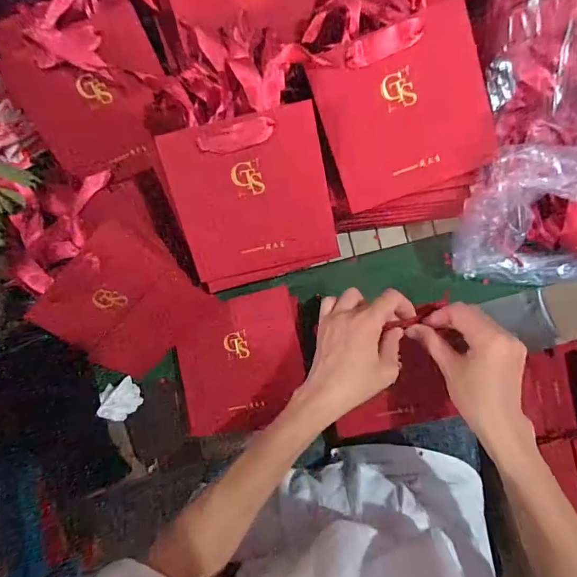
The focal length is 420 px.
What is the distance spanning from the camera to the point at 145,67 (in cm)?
41.2

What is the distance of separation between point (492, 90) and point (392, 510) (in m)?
0.445

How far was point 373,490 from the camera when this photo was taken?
489mm

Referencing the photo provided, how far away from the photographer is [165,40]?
0.423m

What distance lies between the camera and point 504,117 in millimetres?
389

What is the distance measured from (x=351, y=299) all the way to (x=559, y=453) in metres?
0.587

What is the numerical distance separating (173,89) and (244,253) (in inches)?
6.17

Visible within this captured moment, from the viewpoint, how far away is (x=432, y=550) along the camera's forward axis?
0.367 metres

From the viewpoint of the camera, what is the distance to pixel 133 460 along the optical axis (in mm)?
499

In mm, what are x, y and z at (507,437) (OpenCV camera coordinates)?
(193, 131, 363)

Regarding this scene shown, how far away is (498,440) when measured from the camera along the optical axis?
1.196 feet

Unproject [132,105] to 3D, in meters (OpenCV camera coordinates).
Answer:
(-0.157, -0.184, 0.425)

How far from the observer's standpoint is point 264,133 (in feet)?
1.200

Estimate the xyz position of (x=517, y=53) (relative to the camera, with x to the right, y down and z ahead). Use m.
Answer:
(0.205, -0.210, 0.374)

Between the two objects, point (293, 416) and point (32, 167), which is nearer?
point (293, 416)

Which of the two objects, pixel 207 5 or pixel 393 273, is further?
pixel 393 273

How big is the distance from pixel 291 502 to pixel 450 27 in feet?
1.628

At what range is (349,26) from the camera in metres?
0.361

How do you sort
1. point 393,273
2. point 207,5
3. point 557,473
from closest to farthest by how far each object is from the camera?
point 207,5 → point 393,273 → point 557,473

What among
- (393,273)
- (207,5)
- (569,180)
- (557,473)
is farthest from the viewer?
(557,473)

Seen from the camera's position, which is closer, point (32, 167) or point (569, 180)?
point (569, 180)

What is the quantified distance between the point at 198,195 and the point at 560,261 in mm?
371

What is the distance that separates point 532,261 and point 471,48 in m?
0.219
